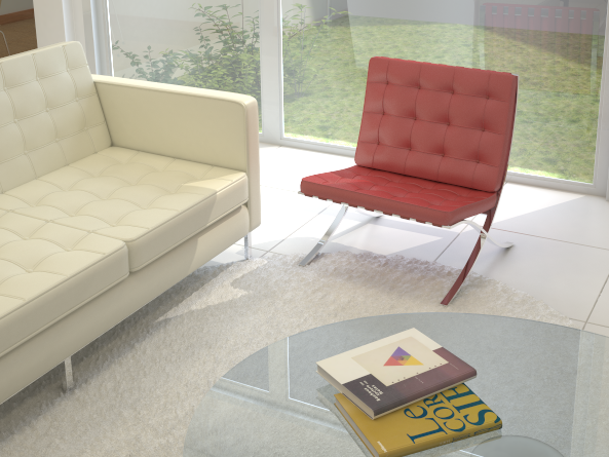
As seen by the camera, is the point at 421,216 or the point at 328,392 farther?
the point at 421,216

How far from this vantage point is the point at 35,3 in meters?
5.86

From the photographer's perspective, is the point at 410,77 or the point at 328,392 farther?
the point at 410,77

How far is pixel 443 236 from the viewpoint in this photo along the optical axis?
4.24 metres

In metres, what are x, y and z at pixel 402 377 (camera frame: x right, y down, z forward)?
(0.24, 0.37, 2.34)

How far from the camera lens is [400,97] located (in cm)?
402

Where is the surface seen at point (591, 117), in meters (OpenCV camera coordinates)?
(1.45, -0.56, 4.55)

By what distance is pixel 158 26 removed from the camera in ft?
18.5

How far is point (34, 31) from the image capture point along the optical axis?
9.00m

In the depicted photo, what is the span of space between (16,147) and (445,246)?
1902 mm

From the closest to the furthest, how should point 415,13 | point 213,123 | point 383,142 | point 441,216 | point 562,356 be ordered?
point 562,356, point 441,216, point 213,123, point 383,142, point 415,13

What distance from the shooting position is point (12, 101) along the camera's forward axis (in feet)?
12.0

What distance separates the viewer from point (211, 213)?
11.7 ft

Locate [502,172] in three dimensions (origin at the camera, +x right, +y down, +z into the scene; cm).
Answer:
(84, -24, 386)

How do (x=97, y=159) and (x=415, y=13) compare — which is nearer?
(x=97, y=159)

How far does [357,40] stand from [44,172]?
2.03 metres

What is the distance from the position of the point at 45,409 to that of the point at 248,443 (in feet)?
3.57

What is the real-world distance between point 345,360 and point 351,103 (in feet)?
9.74

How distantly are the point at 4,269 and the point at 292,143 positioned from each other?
2.72 metres

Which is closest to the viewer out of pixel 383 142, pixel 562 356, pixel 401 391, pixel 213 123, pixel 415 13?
pixel 401 391

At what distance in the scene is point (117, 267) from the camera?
10.2 ft

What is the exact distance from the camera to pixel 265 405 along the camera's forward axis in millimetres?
2333

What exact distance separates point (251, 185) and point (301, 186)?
0.21 meters
